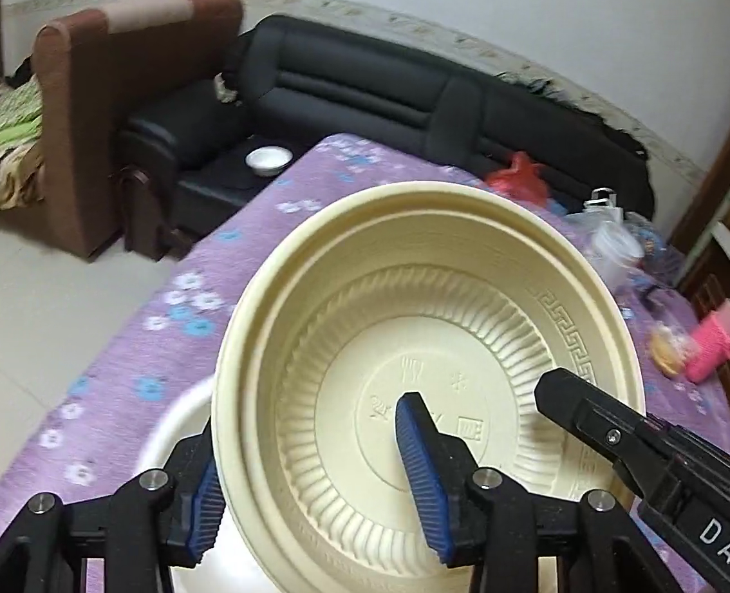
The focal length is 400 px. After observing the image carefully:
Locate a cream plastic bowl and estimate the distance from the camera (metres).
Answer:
(453, 381), 0.150 metres

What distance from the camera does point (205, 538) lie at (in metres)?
0.07

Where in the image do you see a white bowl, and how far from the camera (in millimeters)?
(189, 581), 184 millimeters

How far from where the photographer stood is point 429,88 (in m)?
1.32

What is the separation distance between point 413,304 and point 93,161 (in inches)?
52.51

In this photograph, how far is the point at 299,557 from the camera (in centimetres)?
7.8

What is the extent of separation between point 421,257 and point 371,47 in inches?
59.36

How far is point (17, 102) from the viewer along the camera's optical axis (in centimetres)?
118.4

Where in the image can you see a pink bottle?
(717, 342)

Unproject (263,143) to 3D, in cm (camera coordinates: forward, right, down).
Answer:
(138.2, -37.3, -58.2)

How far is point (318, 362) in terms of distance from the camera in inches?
5.29

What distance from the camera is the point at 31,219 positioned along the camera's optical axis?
118.9 cm

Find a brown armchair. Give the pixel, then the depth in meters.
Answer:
(99,123), 0.962 meters

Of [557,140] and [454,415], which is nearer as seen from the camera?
[454,415]

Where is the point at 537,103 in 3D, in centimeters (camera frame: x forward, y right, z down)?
(133.1, 70.5, -75.8)

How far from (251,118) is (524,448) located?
60.87 inches

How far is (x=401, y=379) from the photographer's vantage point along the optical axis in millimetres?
145

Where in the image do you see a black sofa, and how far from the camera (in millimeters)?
[389, 104], 1368 millimeters

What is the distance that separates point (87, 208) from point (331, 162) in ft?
3.42

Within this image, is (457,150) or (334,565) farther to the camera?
(457,150)

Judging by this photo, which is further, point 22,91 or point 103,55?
point 22,91

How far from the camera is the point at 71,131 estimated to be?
2.844 ft
